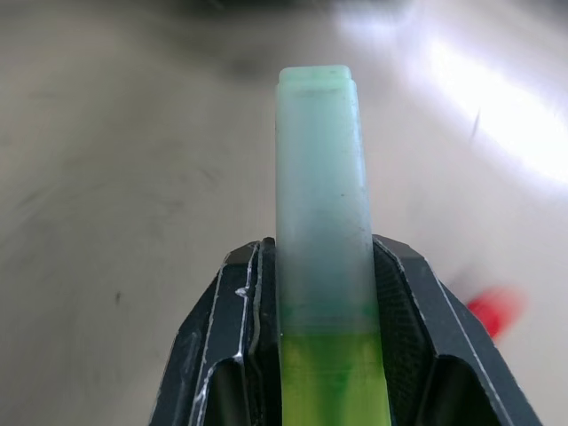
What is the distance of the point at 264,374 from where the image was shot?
0.061 meters

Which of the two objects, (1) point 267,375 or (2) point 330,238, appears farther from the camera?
(2) point 330,238

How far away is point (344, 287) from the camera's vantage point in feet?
0.266

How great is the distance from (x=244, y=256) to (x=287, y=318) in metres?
0.017

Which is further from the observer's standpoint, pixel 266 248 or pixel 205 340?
pixel 266 248

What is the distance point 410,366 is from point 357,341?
1.6 centimetres

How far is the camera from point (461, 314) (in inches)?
2.49

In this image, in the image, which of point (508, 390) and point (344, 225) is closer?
point (508, 390)

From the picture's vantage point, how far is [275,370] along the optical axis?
0.062 metres

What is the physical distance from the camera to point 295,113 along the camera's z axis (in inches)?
4.04

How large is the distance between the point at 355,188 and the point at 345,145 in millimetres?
13

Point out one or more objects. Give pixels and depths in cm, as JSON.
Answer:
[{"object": "highlighter", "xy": [321, 222], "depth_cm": 8.7}]

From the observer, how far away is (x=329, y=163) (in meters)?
0.095

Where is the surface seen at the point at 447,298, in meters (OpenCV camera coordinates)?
(0.032, 0.016, 0.066)

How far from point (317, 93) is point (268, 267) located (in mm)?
55

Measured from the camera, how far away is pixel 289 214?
0.090 meters

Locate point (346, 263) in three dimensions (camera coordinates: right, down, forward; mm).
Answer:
(16, 12, 83)

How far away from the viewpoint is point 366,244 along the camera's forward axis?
0.282ft
